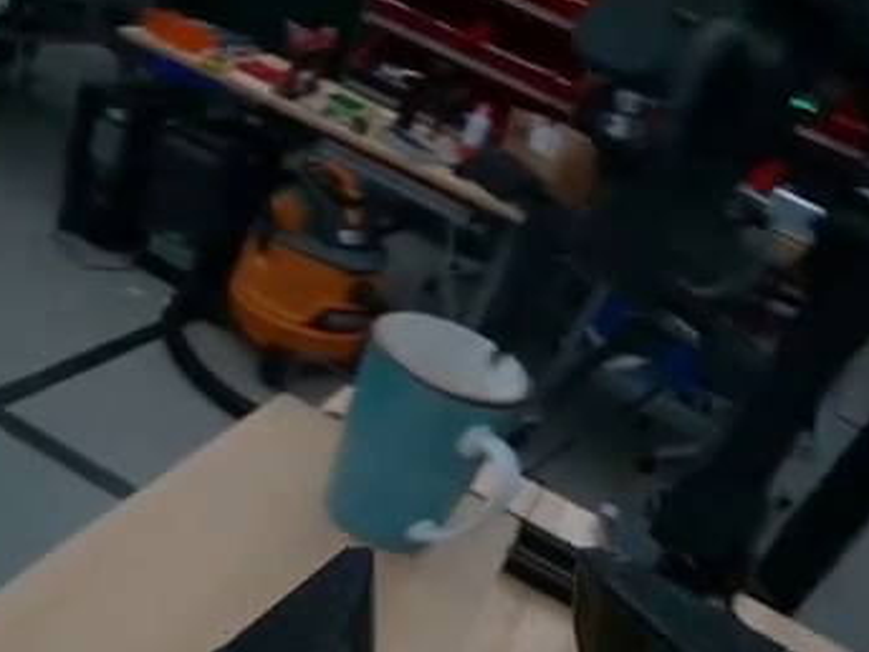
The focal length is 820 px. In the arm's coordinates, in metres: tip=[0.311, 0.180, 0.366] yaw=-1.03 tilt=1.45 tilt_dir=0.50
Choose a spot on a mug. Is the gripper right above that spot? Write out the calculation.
Mug: pixel (440, 390)
Where the gripper would land: below the image
Gap right in the image ≈ 0.036 m
Gap up in the image ≈ 0.310 m
Image right, in the arm's axes = (cos(yaw), sin(yaw)) = (cos(-1.03), sin(-1.03)) = (0.515, -0.857)
Image up, in the arm's axes = (-sin(yaw), cos(yaw)) = (0.857, 0.515)
Move = gap right × image right + gap up × image up = 0.036 × (0.515, -0.857) + 0.310 × (0.857, 0.515) = (0.284, 0.129) m
New position = tip + move = (0.311, 0.180) + (0.284, 0.129) = (0.595, 0.309) m
Length of the move = √(0.284² + 0.129²) = 0.312 m
Lined up (within 0.02 m)? 0.312 ≥ 0.02, so no
